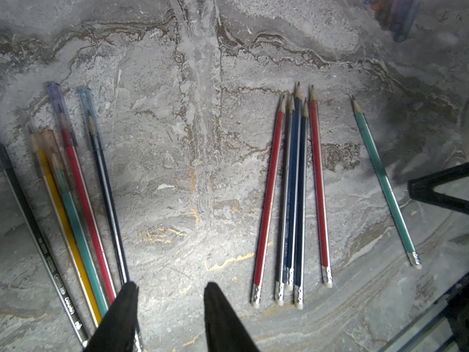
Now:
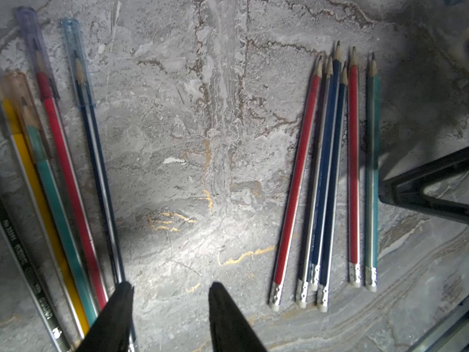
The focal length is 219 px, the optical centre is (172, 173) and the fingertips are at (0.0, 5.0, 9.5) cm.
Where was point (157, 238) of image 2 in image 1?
[154, 249]
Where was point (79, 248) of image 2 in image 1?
[94, 258]
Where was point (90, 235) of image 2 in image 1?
[102, 248]
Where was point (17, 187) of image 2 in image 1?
[47, 213]
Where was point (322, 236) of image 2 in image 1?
[294, 244]
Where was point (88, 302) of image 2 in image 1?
[102, 301]
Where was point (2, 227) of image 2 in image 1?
[37, 243]
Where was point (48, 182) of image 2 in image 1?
[70, 208]
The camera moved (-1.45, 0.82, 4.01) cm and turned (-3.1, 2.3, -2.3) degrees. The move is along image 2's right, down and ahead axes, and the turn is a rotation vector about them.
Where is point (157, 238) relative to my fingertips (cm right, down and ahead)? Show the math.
In image 1: (154, 249)
Lens distortion: small
With the camera's turn undone = (154, 249) rotated by (3.1, -2.3, 2.3) degrees = (143, 235)
Shift in x = 143 - 157 = -14 px
Pixels from centre = 143 - 172 = -29 px
Depth = (focal length * move right - pixels from centre * move ahead) / shift = (219 * (-1.45) - (-29) * 4.01) / (-14) = (-317.55 - (-116.29)) / (-14) = -201.26 / (-14) = 14.4 cm
Right of the camera ~ -1.0 cm
Down from the camera ~ 4.0 cm
Offset = (right, down, depth) - fingertips = (-1.0, 4.0, 14.4) - (0.0, 5.0, 9.5) = (-1.0, -1.0, 4.9) cm
Between the fingers? no
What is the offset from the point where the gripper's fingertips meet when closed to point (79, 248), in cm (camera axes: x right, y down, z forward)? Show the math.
In image 1: (94, 258)
Lens distortion: small
With the camera's turn undone = (94, 258) rotated by (3.1, -2.3, 2.3) degrees = (82, 242)
Shift in y = 242 - 248 = -6 px, too small to triangulate
Depth ~ 13.3 cm
Right of the camera ~ -5.6 cm
Down from the camera ~ 4.2 cm
Offset = (right, down, depth) - fingertips = (-5.6, 4.2, 13.3) - (0.0, 5.0, 9.5) = (-5.6, -0.8, 3.8) cm
Between the fingers? no
